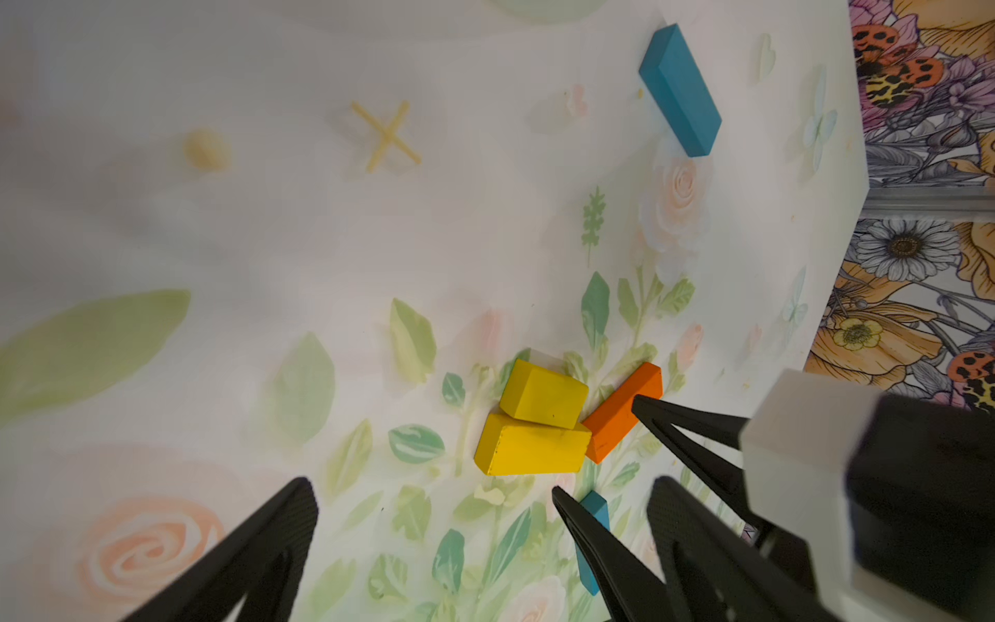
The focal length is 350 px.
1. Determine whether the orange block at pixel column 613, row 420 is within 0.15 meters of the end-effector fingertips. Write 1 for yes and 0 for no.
0
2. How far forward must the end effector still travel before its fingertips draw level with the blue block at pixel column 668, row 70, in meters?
About 0.199 meters.
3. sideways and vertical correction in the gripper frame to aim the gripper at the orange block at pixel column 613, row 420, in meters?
0.094 meters to the right; 0.104 meters down.
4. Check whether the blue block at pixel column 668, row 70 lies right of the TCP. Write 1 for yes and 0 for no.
1
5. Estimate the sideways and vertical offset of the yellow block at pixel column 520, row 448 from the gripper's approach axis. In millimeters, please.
19 millimeters to the right; 80 millimeters down.
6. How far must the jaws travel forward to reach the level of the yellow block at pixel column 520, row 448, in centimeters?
About 8.7 centimeters.
